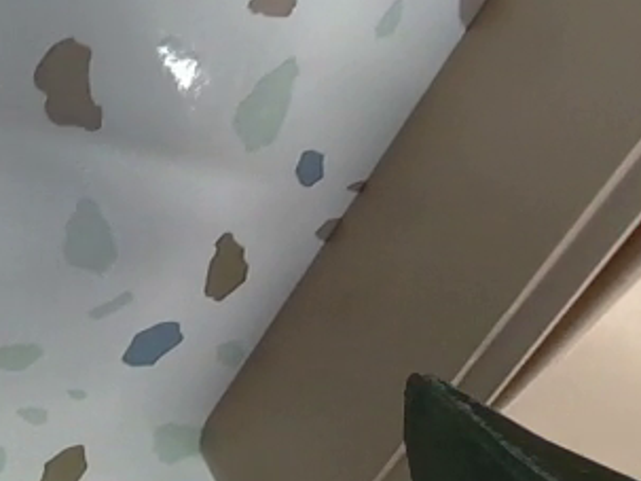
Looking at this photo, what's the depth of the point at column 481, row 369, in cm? 17.0 cm.
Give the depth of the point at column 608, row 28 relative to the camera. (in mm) 168 mm.
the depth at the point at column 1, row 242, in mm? 159 mm.
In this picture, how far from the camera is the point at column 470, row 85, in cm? 18.7 cm.
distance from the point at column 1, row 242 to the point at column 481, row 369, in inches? 3.9 in.
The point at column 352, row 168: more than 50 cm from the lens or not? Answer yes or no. No.
